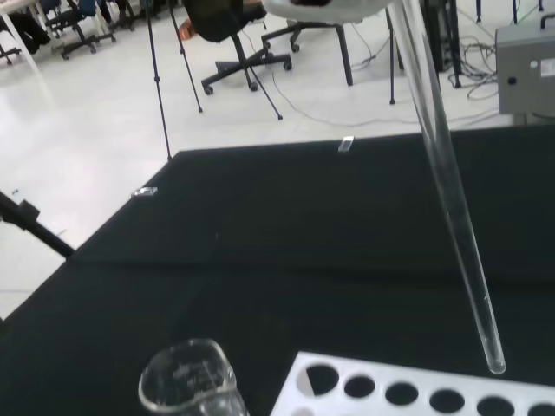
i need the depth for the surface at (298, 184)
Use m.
About 0.805 m

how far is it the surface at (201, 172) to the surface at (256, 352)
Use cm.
About 45.8 cm

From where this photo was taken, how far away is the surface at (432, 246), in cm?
About 60.2 cm

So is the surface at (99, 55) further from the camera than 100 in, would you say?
Yes

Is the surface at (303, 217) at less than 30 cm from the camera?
No

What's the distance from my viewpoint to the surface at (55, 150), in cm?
About 348.7 cm

